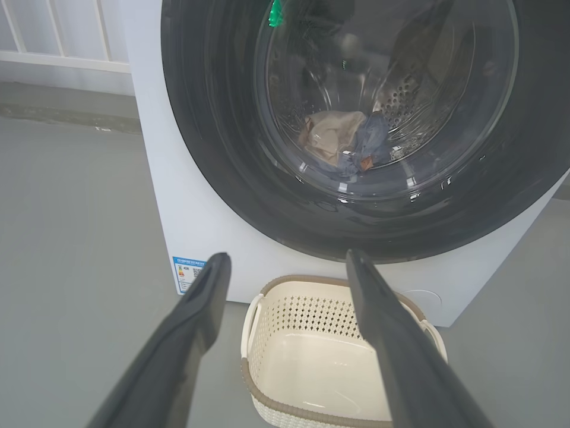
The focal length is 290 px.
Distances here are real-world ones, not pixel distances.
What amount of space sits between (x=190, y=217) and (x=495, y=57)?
1.448 ft

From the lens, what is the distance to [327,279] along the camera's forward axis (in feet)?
1.657

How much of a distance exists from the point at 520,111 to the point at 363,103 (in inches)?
7.28

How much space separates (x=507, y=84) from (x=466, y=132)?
0.228 feet

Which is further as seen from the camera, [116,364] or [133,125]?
[133,125]

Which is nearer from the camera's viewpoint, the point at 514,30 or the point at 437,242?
the point at 514,30

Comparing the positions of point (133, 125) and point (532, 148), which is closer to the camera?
point (532, 148)

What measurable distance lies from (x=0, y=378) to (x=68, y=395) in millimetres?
119

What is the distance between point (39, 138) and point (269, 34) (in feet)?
3.239

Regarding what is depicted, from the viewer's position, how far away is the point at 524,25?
0.252 m

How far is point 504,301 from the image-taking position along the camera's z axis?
2.139 ft

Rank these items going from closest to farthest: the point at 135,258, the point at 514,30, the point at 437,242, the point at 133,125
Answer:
the point at 514,30 < the point at 437,242 < the point at 135,258 < the point at 133,125

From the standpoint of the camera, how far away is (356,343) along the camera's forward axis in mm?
553

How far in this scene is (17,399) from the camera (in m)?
0.427

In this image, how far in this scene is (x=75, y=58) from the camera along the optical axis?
0.920 meters

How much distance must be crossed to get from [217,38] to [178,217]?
266 mm

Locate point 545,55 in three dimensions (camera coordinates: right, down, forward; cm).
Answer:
(25.6, -15.6, 25.9)

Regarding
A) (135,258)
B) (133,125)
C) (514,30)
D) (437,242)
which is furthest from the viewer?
(133,125)

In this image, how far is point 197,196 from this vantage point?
43.1cm

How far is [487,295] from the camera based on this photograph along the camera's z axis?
66.4cm

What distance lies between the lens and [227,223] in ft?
1.501

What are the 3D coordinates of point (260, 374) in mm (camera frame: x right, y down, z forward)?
(-40, 267, 484)

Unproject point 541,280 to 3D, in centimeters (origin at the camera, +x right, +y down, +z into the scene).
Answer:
(68.0, 17.7, 72.3)
